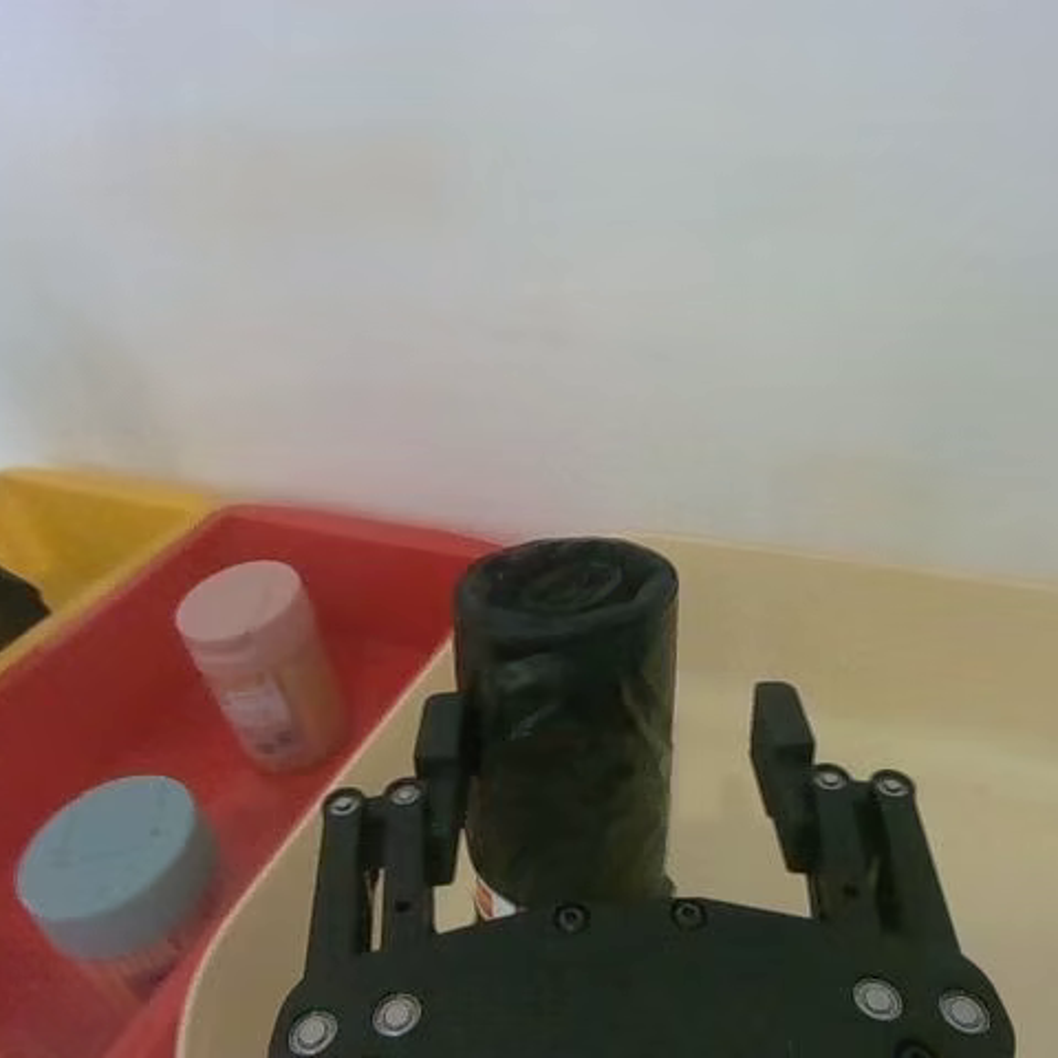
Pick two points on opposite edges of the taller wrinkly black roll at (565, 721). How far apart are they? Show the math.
Real span ~ 3.6 cm
Opposite edges: (479, 721), (671, 721)
Span in pixels = 671 - 479 = 192 px
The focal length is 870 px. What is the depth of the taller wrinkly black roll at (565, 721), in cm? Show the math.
Distance = focal length * real span / span in pixels = 870 * 3.6 / 192 = 16.3 cm
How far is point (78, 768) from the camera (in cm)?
37.1
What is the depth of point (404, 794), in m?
0.15
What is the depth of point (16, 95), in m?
0.38
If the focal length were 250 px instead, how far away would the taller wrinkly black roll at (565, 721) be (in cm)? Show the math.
Distance = focal length * real span / span in pixels = 250 * 3.6 / 192 = 4.7 cm
